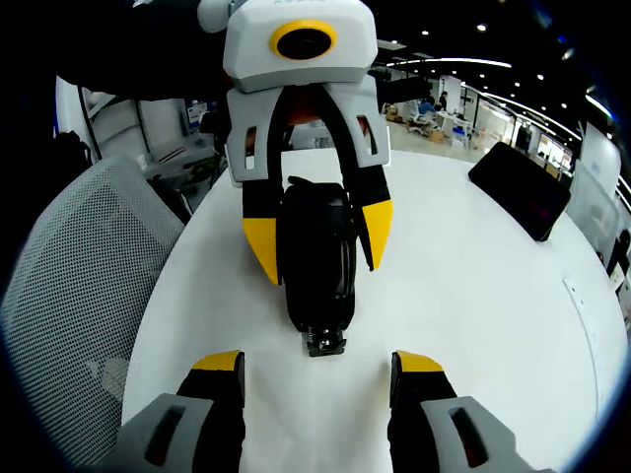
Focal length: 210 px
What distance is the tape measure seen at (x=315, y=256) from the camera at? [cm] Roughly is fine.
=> about 12 centimeters
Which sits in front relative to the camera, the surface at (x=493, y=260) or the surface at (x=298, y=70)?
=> the surface at (x=298, y=70)
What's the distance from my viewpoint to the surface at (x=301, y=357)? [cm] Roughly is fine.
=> about 14 centimeters
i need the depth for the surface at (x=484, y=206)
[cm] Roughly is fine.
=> about 28 centimeters
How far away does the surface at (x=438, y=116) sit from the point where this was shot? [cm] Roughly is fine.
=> about 286 centimeters
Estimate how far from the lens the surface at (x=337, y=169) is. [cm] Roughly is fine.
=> about 39 centimeters
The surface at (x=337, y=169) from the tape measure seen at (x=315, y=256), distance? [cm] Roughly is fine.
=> about 32 centimeters
